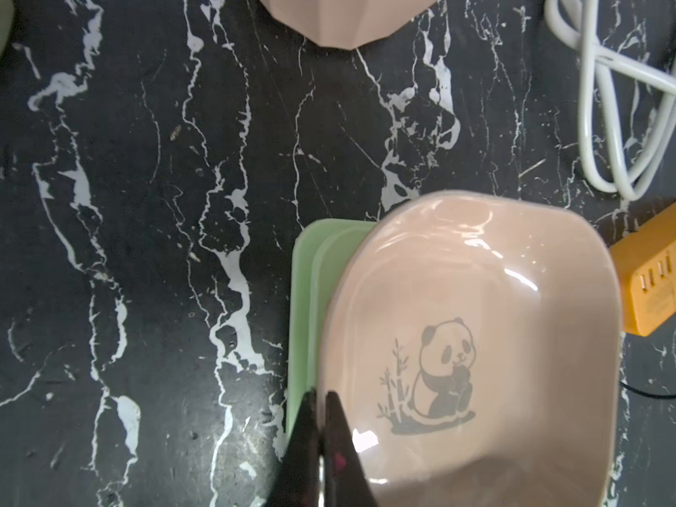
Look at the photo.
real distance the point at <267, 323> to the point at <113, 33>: 14 cm.
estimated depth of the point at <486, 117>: 19 cm.
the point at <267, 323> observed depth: 15 cm.
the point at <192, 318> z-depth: 13 cm.
